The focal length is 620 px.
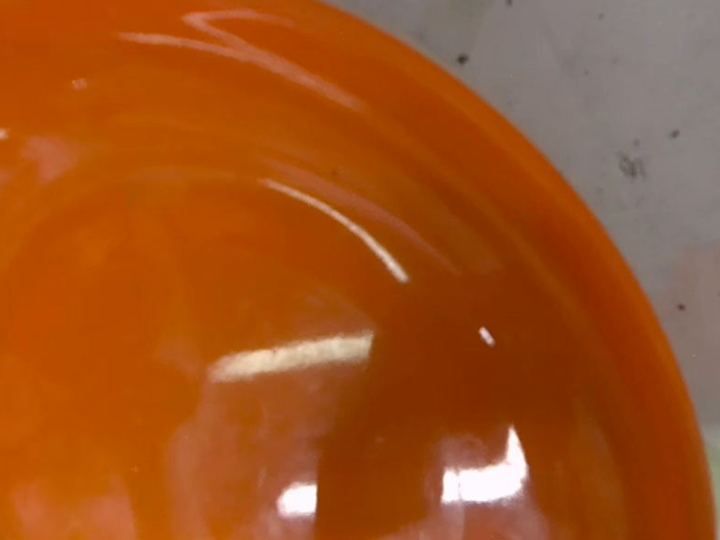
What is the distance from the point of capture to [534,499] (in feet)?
0.344

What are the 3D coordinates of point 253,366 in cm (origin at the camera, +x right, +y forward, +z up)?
(-1.8, 11.8, -1.6)

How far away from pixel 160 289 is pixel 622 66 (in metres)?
0.088

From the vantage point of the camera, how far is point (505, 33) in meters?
0.100

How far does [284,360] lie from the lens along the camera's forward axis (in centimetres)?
11.6

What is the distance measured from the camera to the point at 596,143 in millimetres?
101

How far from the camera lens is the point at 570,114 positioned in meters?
0.101

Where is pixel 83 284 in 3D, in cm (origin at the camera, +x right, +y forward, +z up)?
(-4.8, 12.2, -0.2)

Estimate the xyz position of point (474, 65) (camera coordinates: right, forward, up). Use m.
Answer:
(0.020, 0.103, 0.032)

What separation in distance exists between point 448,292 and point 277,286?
1.20 inches

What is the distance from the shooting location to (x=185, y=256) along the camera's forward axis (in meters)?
0.116

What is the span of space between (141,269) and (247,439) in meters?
0.035

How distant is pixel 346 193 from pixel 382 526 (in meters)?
0.059

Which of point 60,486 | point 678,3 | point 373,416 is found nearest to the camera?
point 678,3

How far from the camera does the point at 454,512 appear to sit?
113 millimetres

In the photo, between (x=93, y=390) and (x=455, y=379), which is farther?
(x=93, y=390)

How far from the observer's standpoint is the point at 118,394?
0.127m

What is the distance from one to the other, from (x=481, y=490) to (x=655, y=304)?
4.5 centimetres

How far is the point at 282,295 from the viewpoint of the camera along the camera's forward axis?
0.113 metres

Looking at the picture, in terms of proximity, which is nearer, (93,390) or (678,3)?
(678,3)

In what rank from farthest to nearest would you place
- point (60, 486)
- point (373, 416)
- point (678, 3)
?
point (60, 486) > point (373, 416) > point (678, 3)

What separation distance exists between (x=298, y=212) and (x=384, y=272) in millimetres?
17

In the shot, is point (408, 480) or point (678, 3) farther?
point (408, 480)
